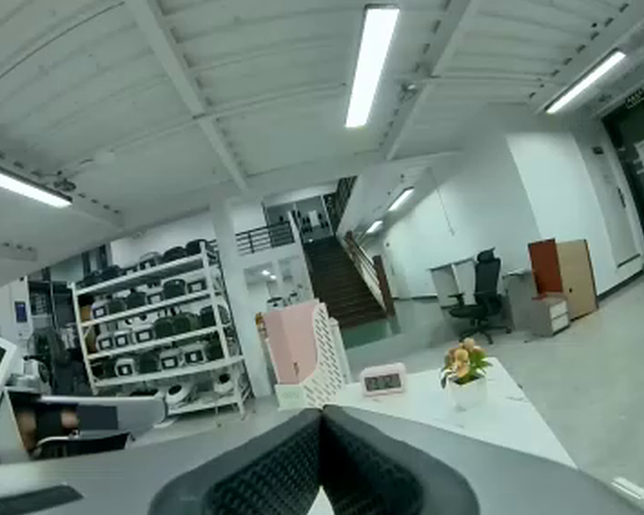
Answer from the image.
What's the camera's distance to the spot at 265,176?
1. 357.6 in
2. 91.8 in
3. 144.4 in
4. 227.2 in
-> 3
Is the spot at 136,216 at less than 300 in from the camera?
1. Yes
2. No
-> 1
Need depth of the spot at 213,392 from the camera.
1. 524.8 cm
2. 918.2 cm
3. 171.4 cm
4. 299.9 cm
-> 4
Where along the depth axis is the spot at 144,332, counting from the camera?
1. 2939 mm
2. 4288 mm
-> 1
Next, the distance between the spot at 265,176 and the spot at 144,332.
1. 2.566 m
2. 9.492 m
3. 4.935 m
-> 1
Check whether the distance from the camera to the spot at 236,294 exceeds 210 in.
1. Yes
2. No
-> 2
